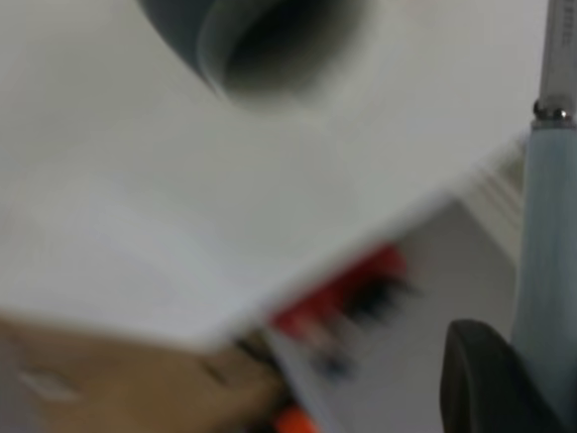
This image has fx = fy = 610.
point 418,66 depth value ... 0.525 m
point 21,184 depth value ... 0.403 m
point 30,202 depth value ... 0.422 m
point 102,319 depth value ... 0.621 m
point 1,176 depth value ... 0.389 m
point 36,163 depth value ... 0.395 m
